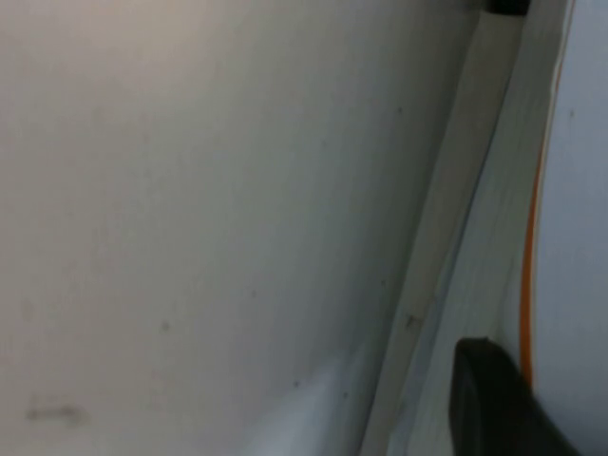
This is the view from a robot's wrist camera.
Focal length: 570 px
The estimated depth of the spot at (572, 428) from the camera is 95mm.
Seen from the camera, the spot at (484, 364) lies at a depth of 98mm.
The spot at (573, 302) sits 102mm from the camera.
The range from the camera to the spot at (595, 378) is 97mm.
The spot at (564, 81) lies at a distance from the spot at (595, 378) of about 54mm.
The spot at (572, 428) and the spot at (573, 302) sit about 22mm from each other.
